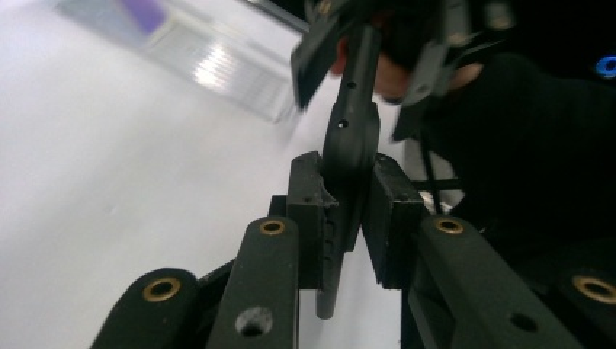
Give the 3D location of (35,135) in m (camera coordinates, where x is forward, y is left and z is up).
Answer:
(0.229, 0.200, 0.028)

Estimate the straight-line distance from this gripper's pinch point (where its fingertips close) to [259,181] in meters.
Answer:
0.192

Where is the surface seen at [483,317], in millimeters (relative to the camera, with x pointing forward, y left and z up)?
(47, -26, -22)

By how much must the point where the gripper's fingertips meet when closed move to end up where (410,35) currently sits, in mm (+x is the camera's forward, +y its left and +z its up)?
(88, -55, 90)

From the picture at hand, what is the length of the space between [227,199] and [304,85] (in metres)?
0.159

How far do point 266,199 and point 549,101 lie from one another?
0.262 meters

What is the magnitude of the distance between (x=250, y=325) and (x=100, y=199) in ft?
0.732

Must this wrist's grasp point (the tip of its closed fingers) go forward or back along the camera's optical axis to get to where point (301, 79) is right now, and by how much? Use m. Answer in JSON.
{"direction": "forward", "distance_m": 0.023}

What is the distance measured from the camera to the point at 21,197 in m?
0.202

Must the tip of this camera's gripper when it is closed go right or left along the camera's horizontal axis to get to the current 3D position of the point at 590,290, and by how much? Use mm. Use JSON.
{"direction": "right", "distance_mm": 42}

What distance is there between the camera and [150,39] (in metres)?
0.343

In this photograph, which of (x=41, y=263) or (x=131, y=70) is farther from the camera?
(x=131, y=70)

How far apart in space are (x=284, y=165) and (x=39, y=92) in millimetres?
211

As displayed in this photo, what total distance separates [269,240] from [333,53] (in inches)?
4.70

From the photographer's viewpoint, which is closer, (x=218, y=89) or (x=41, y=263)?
(x=41, y=263)

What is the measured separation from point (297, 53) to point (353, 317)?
0.210 m

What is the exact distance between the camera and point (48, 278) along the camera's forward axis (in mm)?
183

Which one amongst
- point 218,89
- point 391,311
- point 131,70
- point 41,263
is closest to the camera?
point 41,263

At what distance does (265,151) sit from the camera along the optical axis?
322 millimetres

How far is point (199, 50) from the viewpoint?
37.1 cm

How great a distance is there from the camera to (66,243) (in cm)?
19.8

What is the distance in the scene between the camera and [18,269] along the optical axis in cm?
18.0

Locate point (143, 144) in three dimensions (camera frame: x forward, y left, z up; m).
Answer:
(0.265, 0.139, 0.025)

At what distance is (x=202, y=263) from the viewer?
228 millimetres

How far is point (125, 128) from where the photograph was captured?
26.5 centimetres

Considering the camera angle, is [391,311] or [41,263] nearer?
[41,263]

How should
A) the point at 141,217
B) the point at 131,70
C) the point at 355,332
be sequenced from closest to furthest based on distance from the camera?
1. the point at 141,217
2. the point at 355,332
3. the point at 131,70
